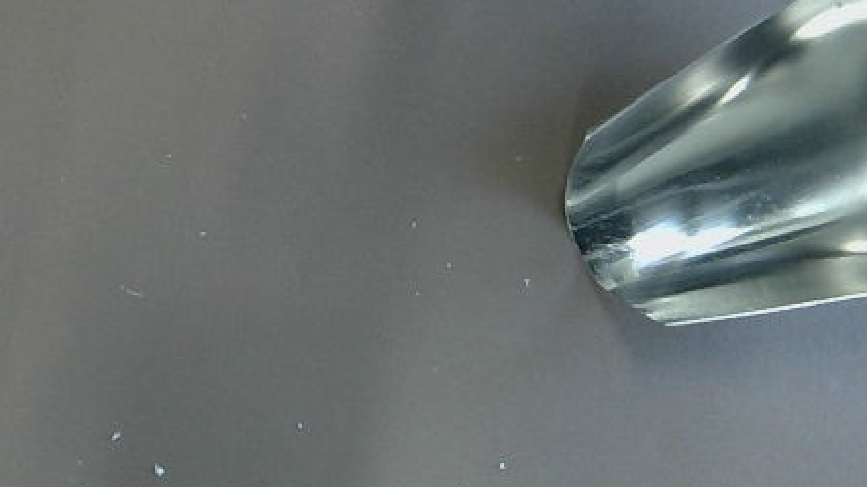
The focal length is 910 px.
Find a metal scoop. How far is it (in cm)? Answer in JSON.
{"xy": [785, 191], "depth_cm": 29.8}
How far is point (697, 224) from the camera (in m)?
0.30
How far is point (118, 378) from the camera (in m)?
0.32
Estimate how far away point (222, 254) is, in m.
0.32
